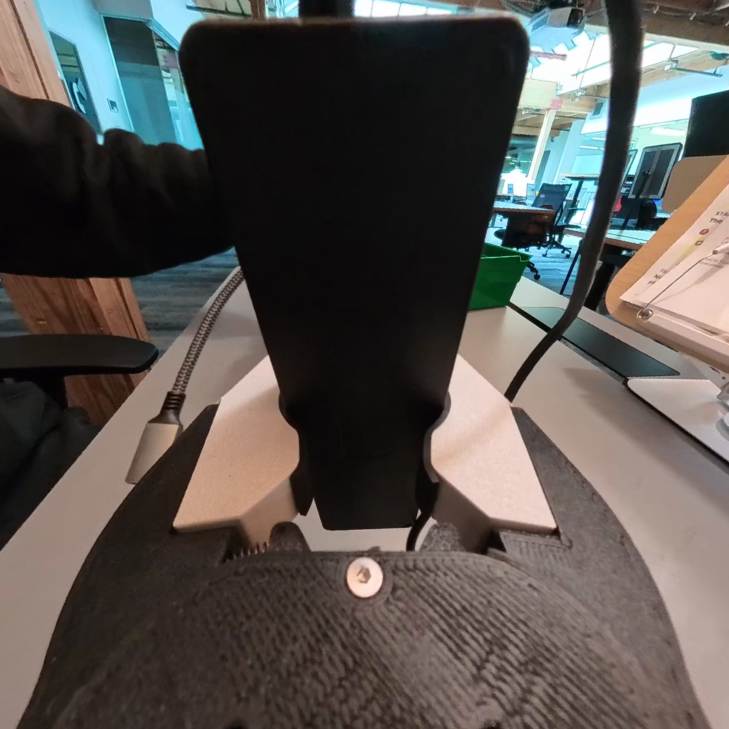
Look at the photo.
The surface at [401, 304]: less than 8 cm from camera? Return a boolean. true
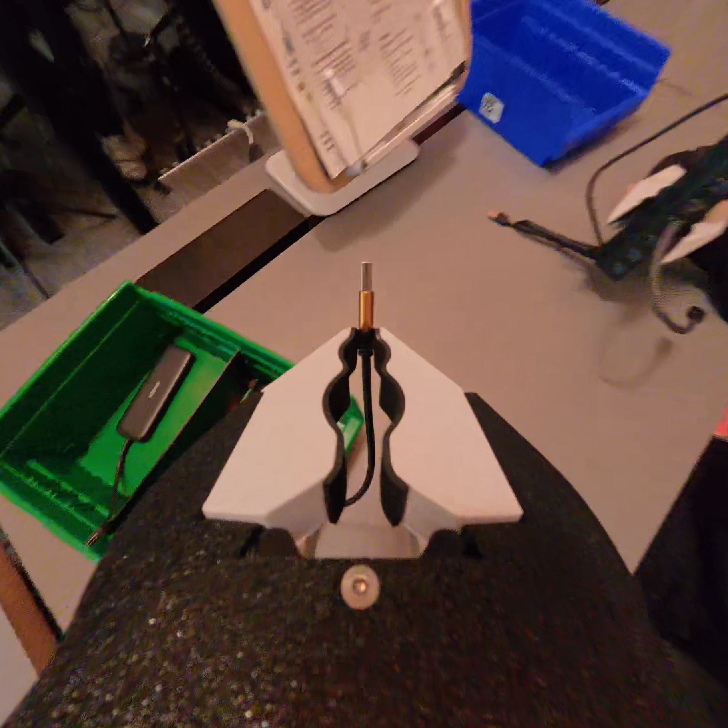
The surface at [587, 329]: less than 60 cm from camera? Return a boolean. true
